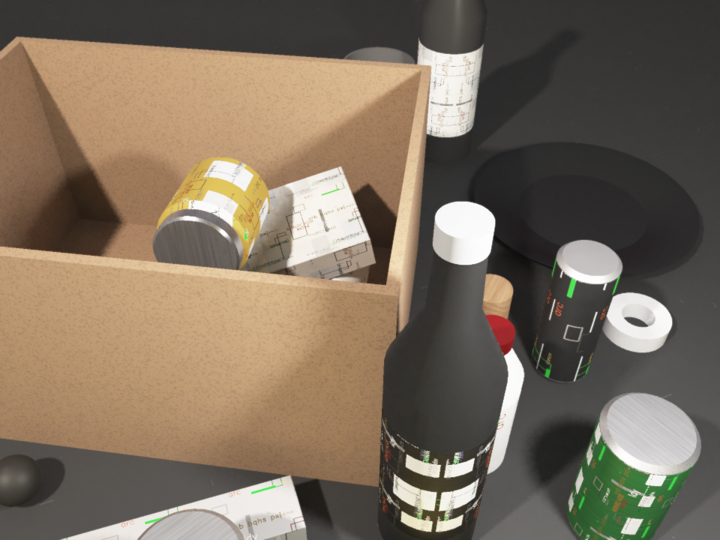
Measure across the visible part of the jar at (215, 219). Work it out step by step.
Real size ≈ 7.3 cm
Edges: (171, 200), (257, 237)
Apparent size = √((257 - 171)² + (237 - 200)²) = 94 px
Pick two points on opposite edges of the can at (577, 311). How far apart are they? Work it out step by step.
Real size ≈ 5.2 cm
Edges: (544, 303), (605, 318)
Apparent size = √((605 - 544)² + (318 - 303)²) = 63 px
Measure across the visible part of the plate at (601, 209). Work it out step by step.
Real size ≈ 25.4 cm
Edges: (474, 193), (699, 222)
Apparent size = √((699 - 474)² + (222 - 193)²) = 227 px
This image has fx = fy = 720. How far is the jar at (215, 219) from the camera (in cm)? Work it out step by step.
Depth = focal length × real size / apparent size = 720 × 7.3 / 94 = 55.9 cm
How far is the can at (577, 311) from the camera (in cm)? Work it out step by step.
Depth = focal length × real size / apparent size = 720 × 5.2 / 63 = 59.4 cm
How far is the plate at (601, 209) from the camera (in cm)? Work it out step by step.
Depth = focal length × real size / apparent size = 720 × 25.4 / 227 = 80.6 cm
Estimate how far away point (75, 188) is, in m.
0.807
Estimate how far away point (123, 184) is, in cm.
79.3
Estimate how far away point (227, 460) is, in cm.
59.4
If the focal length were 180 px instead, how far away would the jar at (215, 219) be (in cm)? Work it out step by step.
Depth = focal length × real size / apparent size = 180 × 7.3 / 94 = 14.0 cm
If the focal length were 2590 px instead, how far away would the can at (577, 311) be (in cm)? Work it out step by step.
Depth = focal length × real size / apparent size = 2590 × 5.2 / 63 = 213.8 cm
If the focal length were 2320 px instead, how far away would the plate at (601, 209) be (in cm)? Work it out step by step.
Depth = focal length × real size / apparent size = 2320 × 25.4 / 227 = 259.6 cm
